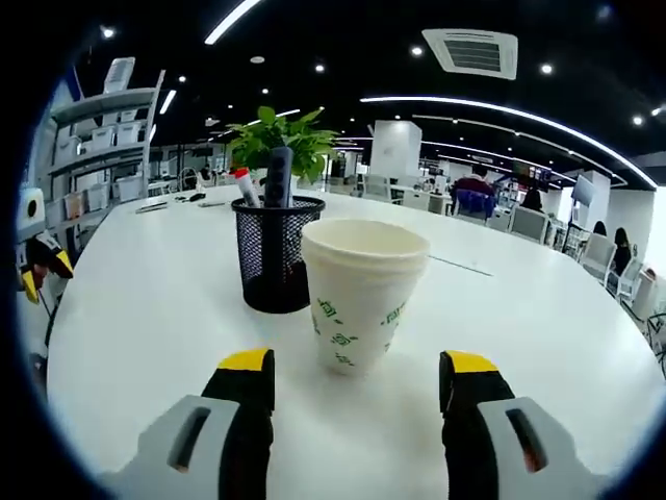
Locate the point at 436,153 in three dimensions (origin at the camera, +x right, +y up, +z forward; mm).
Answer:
(2093, 2484, 4714)

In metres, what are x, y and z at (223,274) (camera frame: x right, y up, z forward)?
(-0.165, -0.025, 0.248)

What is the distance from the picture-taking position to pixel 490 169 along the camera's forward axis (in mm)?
4453

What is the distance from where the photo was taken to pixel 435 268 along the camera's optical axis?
338mm

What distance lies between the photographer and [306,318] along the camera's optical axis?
7.71 inches

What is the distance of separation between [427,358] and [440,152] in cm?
562.9

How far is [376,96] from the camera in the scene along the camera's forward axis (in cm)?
342.9

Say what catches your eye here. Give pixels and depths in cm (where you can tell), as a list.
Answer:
- red-capped marker (245,184): 19.0 cm
- dark laser pointer (278,175): 20.0 cm
- black mesh pen holder (275,253)
- white table (145,313)

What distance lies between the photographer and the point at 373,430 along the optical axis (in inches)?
3.85

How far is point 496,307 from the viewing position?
23.5cm

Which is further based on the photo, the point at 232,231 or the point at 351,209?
the point at 351,209

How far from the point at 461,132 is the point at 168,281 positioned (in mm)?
5950

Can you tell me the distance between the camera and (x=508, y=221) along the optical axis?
221.2cm

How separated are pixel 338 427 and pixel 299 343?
80mm

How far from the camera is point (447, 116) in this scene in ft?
12.872

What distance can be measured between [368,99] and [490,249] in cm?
432.0

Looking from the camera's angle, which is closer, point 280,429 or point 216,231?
point 280,429

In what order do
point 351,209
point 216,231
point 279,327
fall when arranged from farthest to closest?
point 351,209
point 216,231
point 279,327
